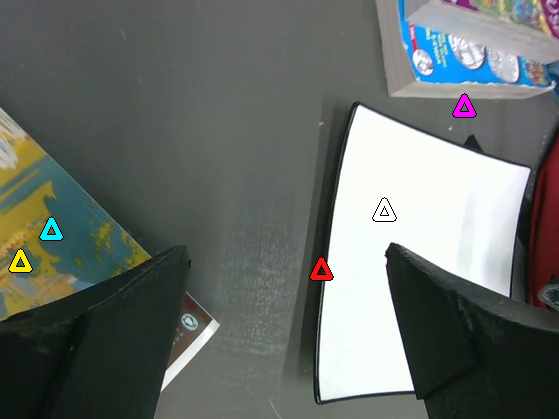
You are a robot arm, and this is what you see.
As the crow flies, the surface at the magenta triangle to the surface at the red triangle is 225mm.
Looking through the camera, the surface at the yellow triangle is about 163mm away.
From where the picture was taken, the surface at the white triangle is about 264mm away.
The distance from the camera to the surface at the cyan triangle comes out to 172mm.
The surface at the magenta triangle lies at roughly 331mm from the camera.
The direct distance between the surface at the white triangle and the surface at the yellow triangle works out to 230mm.
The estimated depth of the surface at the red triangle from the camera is 244mm.
